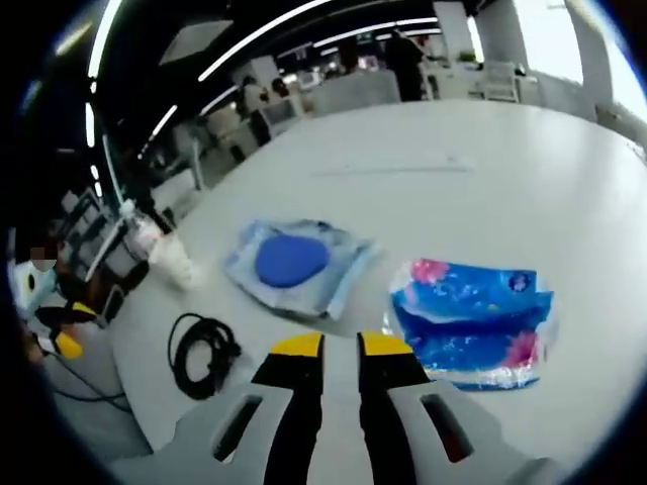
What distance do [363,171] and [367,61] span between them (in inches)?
123.93

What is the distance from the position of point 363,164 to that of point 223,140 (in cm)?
435.8

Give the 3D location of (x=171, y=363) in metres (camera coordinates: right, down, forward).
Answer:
(-0.221, 0.172, 0.190)

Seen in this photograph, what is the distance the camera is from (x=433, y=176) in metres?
0.297

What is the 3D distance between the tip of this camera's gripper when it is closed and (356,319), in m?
0.058

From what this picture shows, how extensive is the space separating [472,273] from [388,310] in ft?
0.280

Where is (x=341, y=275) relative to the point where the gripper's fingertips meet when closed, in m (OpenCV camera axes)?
(-0.004, -0.020, 0.071)

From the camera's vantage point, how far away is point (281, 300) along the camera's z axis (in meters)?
0.210

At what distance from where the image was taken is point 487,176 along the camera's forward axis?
25.6cm

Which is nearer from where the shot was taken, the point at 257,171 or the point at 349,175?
the point at 349,175

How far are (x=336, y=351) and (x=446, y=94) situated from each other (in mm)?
3028

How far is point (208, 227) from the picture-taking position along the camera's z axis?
436mm

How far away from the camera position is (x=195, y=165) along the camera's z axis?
121.7 centimetres

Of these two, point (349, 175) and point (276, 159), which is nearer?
point (349, 175)

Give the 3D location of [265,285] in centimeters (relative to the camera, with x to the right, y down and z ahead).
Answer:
(-7.9, 5.6, 23.5)

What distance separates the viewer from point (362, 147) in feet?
1.521

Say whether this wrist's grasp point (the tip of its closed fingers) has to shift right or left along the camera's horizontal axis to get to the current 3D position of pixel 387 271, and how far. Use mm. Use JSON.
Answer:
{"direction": "right", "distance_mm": 43}

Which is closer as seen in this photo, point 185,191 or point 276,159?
point 276,159

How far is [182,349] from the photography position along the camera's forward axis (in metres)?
0.196

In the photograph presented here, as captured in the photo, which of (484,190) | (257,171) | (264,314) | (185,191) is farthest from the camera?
(185,191)

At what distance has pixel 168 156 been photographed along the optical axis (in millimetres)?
3374

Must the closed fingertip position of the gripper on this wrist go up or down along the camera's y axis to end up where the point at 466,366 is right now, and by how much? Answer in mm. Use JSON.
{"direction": "down", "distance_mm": 39}

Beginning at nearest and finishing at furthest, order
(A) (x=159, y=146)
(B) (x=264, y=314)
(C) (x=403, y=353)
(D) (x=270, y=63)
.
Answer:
1. (C) (x=403, y=353)
2. (B) (x=264, y=314)
3. (D) (x=270, y=63)
4. (A) (x=159, y=146)

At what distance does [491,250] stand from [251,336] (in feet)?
0.884

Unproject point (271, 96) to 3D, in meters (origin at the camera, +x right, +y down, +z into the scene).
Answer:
(-0.812, -1.850, 2.289)

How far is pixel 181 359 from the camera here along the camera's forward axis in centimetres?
18.6

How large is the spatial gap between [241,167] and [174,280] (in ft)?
1.884
